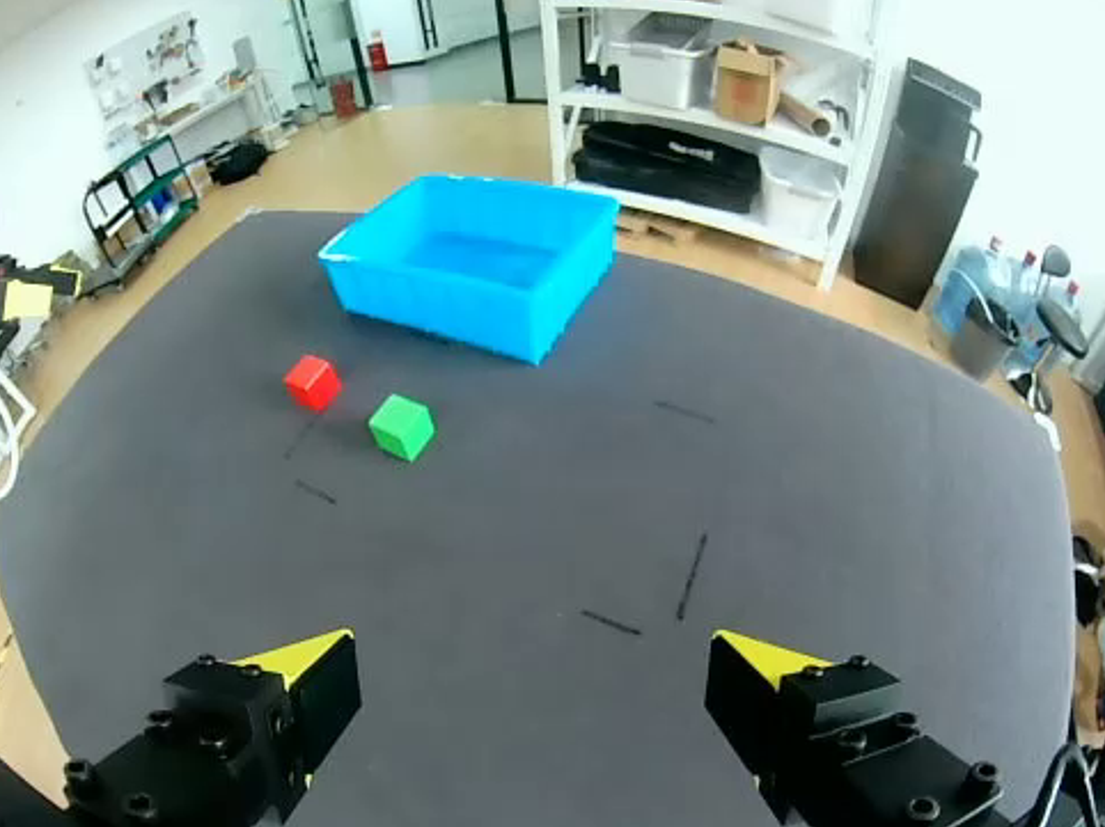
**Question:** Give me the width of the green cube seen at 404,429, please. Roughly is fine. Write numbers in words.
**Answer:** four centimetres

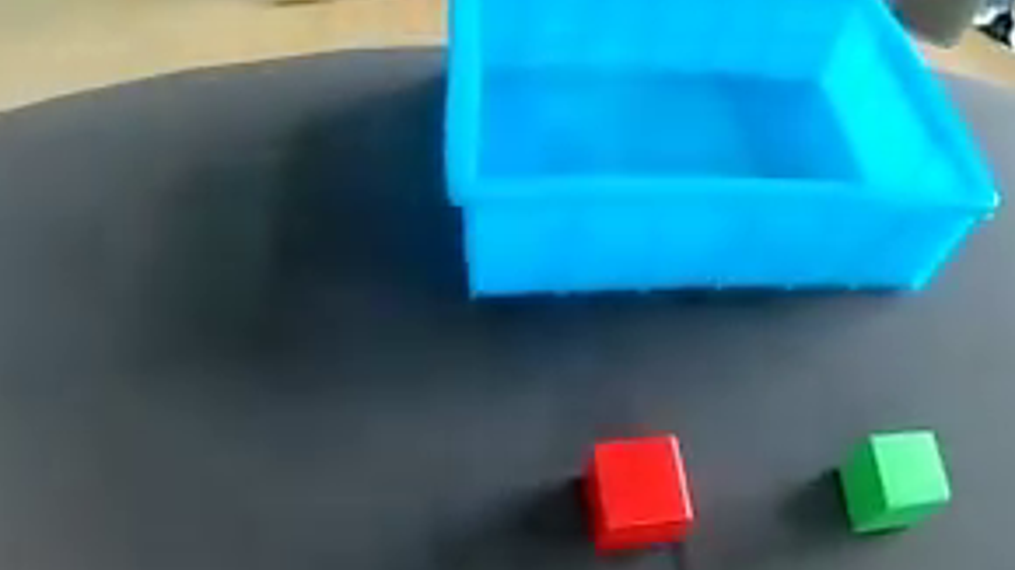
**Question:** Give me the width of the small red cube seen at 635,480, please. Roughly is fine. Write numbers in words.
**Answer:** three centimetres

